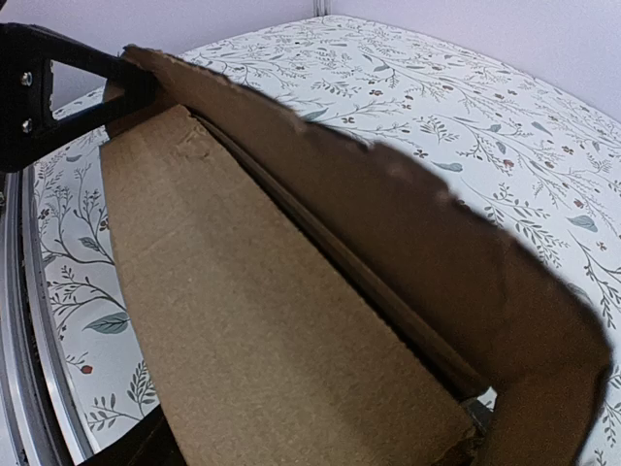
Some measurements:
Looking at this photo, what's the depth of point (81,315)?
Approx. 7 in
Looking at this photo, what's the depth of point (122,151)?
Approx. 5 in
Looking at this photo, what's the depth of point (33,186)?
Approx. 11 in
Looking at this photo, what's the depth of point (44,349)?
Approx. 6 in
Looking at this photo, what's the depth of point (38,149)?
Approx. 4 in
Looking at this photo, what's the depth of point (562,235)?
Approx. 8 in
